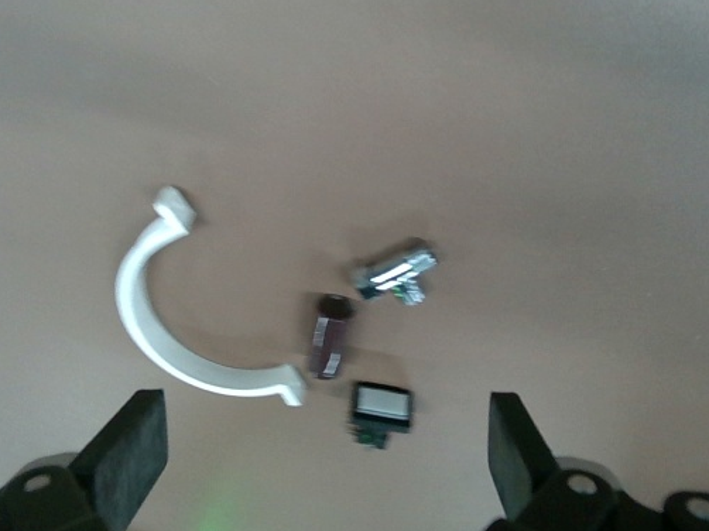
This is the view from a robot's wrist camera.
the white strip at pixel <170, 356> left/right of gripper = left
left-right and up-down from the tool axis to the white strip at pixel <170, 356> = left: 0.143 metres, then down: 0.074 metres
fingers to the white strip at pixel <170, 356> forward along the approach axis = 0.266 metres
